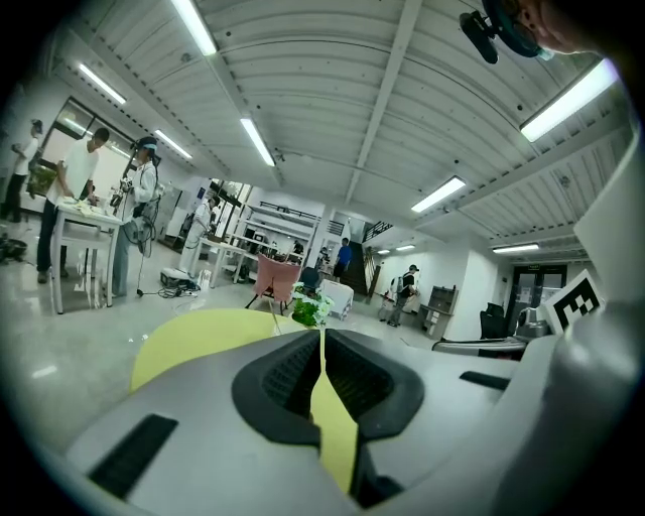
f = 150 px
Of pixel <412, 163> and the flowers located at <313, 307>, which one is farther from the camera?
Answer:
Pixel <412, 163> is the more distant one.
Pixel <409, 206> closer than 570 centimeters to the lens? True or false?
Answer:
true
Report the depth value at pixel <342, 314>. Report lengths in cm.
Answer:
Maybe 310.3 centimeters.
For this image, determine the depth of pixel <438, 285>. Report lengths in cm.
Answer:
400.7 centimeters from the camera.
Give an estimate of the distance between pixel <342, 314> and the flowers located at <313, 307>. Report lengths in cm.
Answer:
Just about 292.5 centimeters.
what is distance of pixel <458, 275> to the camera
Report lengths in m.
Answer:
Roughly 3.397 meters from the viewpoint.
